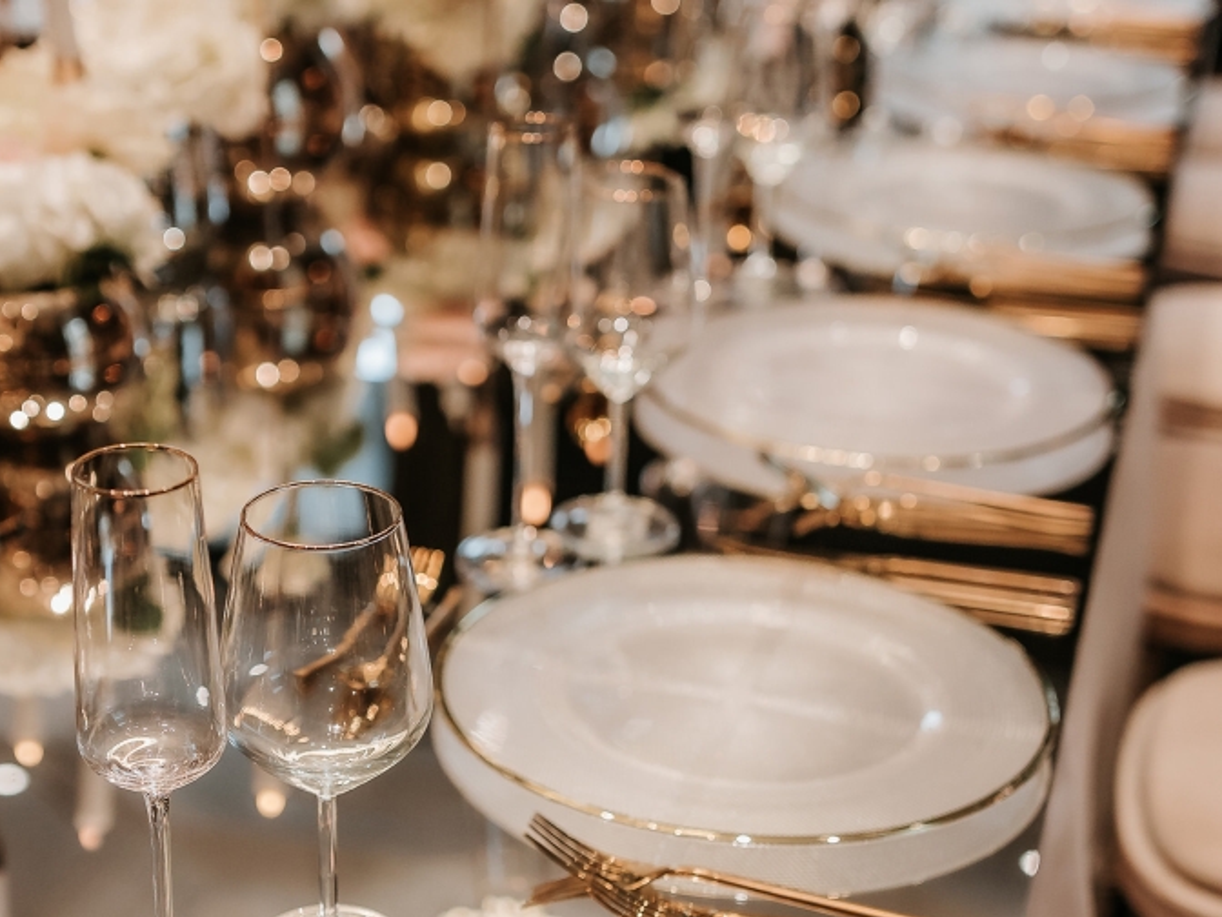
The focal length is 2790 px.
distance from the white charger plate at pixel (750,719) to the champagne flute at pixel (151,737)	37 cm
distance camera to the champagne flute at pixel (151,737)	114 cm
farther object (point (419,401) | the white charger plate at pixel (750,719))	Point (419,401)
point (19,306) distance from viewpoint	160 cm
depth to point (53,877)	128 cm
point (804,395) depth value	178 cm
